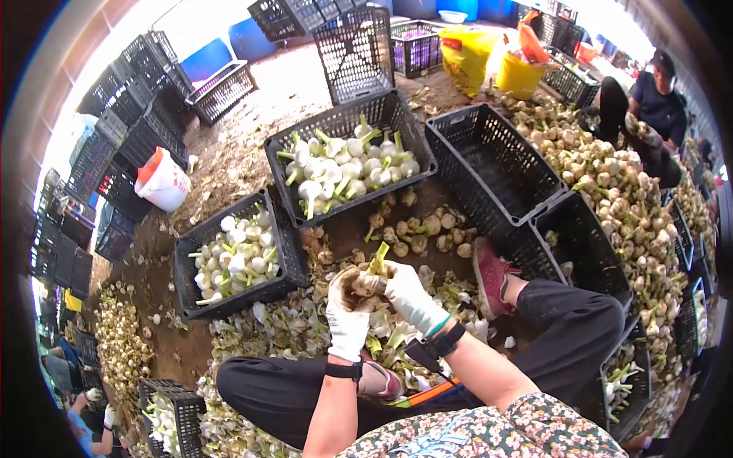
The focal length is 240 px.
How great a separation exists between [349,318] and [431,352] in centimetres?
14.8

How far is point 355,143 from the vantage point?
2.352 feet

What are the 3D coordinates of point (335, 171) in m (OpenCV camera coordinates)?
(-0.118, -0.198, 0.654)

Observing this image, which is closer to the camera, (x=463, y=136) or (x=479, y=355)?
(x=479, y=355)

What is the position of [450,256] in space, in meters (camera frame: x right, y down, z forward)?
(0.248, 0.058, 0.760)

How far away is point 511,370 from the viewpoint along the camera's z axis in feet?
0.89

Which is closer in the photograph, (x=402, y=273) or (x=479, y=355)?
(x=479, y=355)

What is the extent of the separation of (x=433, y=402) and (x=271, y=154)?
2.590 ft

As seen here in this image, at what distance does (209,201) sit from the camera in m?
0.84

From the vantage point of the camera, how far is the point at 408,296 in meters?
0.35

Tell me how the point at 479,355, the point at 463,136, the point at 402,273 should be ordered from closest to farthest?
the point at 479,355 → the point at 402,273 → the point at 463,136

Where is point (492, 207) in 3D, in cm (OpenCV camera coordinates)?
(32.4, -9.0, 59.5)

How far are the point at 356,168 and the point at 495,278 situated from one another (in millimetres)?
532

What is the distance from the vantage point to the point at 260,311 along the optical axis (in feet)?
2.26

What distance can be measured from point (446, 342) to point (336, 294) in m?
0.19

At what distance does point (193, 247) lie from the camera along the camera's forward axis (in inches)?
26.80

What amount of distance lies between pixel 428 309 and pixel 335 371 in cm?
17.9

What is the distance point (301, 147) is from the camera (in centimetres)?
64.8

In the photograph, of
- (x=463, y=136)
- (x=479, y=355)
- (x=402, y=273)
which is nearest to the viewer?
(x=479, y=355)

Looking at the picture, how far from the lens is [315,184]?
2.030 ft

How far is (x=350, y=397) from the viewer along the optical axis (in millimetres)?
322

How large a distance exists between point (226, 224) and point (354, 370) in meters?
0.60
